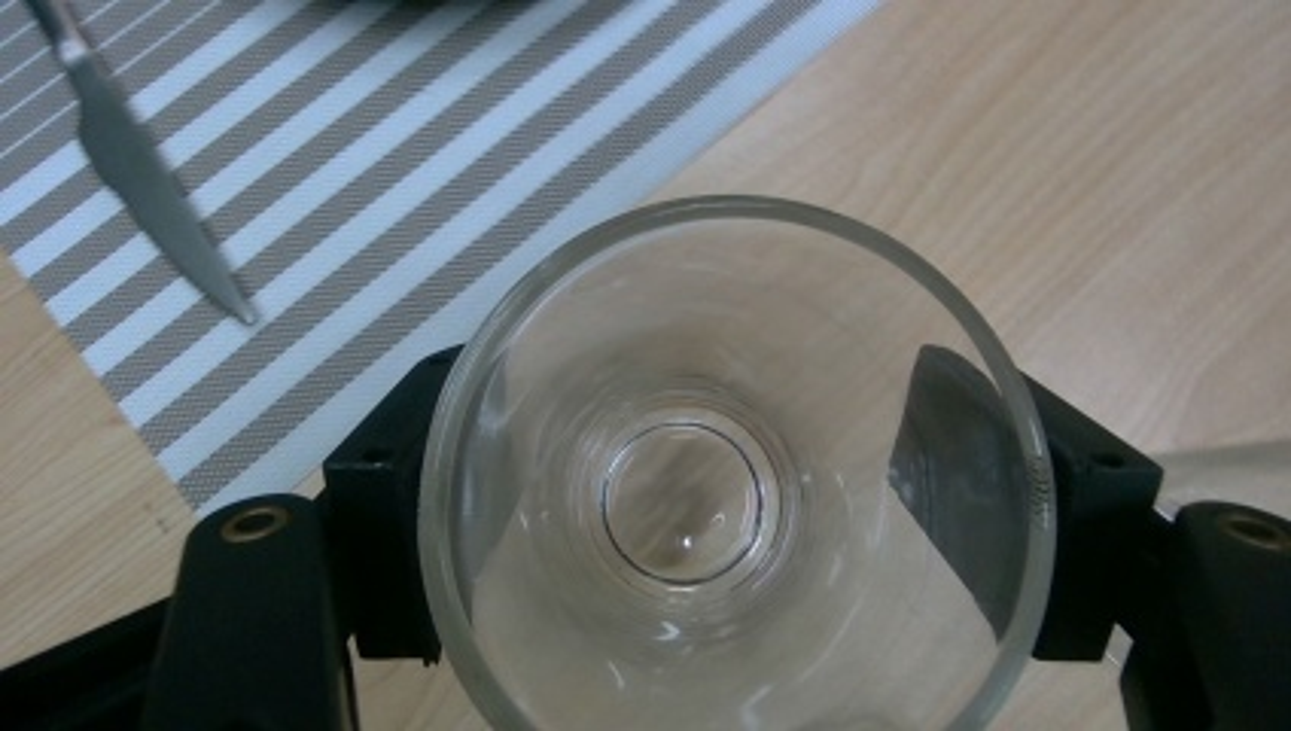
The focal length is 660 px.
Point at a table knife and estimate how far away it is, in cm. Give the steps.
Position in the image: (144, 169)
Edges: (105, 183), (160, 149)
Size in the image = sqrt((160 - 105)^2 + (183 - 149)^2) = 65 px
True size ≈ 2.2 cm
Distance = focal length * true size / size in the image = 660 * 2.2 / 65 = 22.3 cm
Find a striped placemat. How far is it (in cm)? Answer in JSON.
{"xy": [379, 169], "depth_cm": 22.4}
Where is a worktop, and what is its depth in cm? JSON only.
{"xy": [1070, 184], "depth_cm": 21.6}
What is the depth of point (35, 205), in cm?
22.6
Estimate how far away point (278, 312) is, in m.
0.22
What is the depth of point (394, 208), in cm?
22.2
